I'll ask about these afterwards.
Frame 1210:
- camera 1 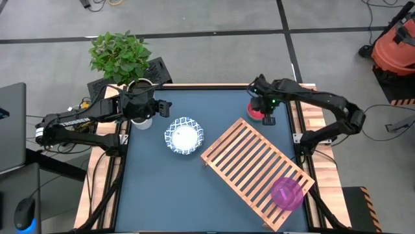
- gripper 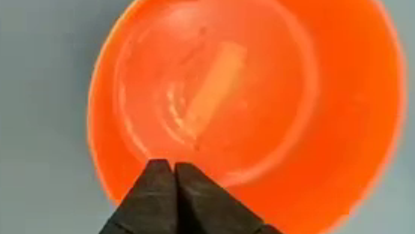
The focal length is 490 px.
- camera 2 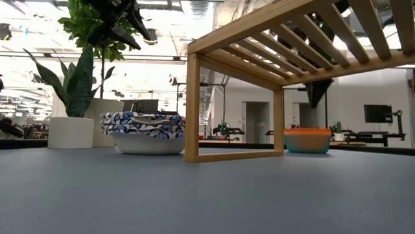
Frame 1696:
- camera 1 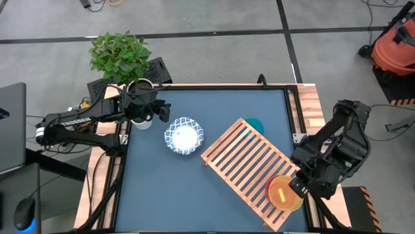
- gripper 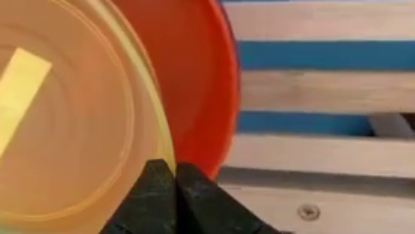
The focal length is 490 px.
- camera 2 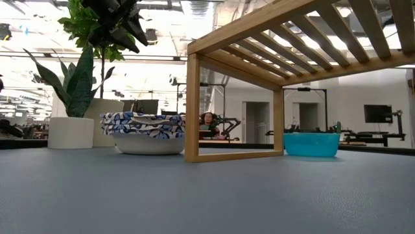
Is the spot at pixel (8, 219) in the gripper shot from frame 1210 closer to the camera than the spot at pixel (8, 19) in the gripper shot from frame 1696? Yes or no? No.
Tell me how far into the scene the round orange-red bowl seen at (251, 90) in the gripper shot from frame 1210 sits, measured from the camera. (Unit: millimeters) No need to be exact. 214 mm.
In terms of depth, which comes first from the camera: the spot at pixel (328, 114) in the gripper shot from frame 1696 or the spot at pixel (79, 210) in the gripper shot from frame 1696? The spot at pixel (79, 210) in the gripper shot from frame 1696.
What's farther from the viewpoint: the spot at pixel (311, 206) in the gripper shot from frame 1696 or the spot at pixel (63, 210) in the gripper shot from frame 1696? The spot at pixel (311, 206) in the gripper shot from frame 1696.
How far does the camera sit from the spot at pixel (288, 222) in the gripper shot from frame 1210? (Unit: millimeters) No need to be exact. 204 mm.
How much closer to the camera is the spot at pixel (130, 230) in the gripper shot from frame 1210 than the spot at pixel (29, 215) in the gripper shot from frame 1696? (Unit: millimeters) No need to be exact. 78 mm.
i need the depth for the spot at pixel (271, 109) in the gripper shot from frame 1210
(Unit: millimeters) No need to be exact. 217 mm.
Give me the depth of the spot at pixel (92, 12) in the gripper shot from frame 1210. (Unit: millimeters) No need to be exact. 212 mm.
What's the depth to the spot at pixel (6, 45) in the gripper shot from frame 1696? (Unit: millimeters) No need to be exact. 138 mm.
